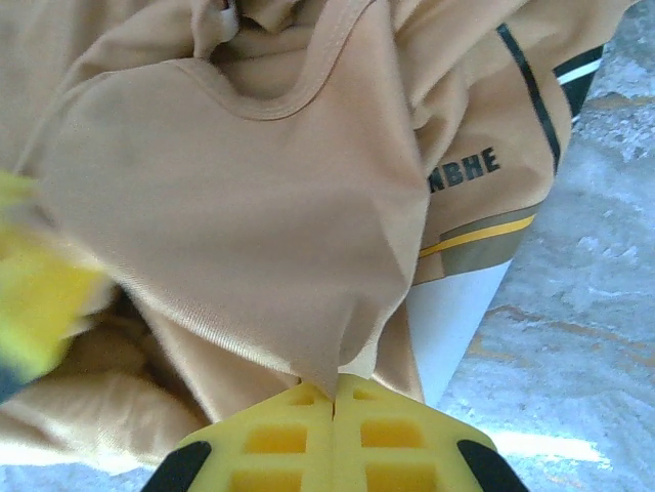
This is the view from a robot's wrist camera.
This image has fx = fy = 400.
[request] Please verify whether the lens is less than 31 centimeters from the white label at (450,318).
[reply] yep
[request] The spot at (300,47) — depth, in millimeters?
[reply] 148 millimeters, roughly.
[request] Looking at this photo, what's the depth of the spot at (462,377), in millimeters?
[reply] Looks like 143 millimeters.
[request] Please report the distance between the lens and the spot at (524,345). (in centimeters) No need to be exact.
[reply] Somewhere near 13 centimeters.
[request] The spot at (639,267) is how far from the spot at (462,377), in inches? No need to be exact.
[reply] 3 inches
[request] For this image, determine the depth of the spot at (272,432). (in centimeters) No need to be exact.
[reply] Depth: 7 centimeters.
